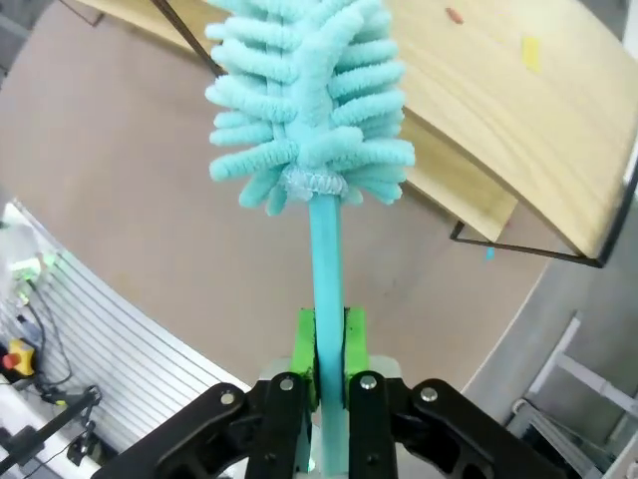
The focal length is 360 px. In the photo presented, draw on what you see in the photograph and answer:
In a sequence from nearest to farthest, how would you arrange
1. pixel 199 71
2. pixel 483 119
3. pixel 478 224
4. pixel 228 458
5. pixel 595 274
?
pixel 228 458 < pixel 483 119 < pixel 478 224 < pixel 199 71 < pixel 595 274

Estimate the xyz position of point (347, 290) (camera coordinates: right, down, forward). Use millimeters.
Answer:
(47, 72, 561)

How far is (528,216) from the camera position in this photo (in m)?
0.540

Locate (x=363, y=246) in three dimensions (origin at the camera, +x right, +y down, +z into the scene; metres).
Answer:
(0.071, 0.003, 0.555)

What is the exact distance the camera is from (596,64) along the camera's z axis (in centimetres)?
19.9

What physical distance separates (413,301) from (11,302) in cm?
102.2

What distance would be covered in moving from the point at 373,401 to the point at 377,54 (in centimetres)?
10.4

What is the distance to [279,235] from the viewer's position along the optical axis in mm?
559

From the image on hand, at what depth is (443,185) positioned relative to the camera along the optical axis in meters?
0.387

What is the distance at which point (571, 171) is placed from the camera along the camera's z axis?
20.8 centimetres

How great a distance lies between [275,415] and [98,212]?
2.050ft

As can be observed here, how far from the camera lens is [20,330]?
73.6 centimetres

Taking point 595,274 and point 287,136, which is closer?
point 287,136

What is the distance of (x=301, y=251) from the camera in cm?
55.9

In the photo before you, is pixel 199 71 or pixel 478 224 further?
pixel 199 71

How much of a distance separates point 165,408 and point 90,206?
0.494 m

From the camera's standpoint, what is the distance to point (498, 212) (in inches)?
15.21

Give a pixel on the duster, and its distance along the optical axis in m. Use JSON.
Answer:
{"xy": [308, 99], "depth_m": 0.097}

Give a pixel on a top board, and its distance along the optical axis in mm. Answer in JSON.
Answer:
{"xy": [498, 90], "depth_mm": 206}
